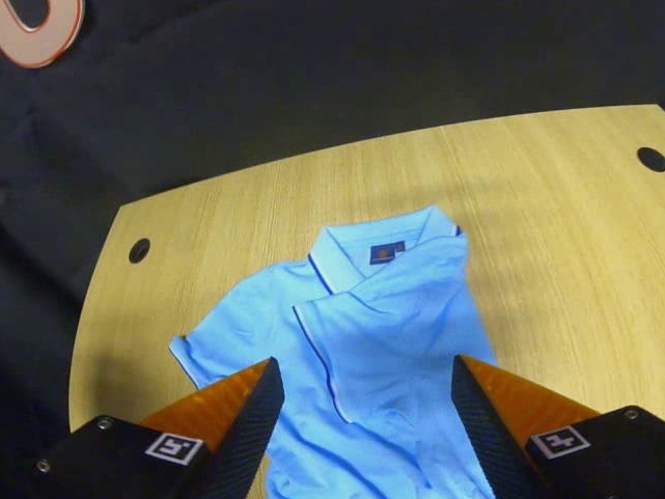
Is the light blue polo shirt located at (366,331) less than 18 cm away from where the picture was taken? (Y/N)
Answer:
N
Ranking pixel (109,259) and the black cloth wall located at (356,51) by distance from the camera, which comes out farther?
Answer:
pixel (109,259)
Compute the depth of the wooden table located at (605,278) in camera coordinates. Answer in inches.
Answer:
10.5 in
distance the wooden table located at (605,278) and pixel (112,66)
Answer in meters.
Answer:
0.657 m
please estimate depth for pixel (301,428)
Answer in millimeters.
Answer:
292 mm
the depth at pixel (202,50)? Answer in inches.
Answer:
12.1 in
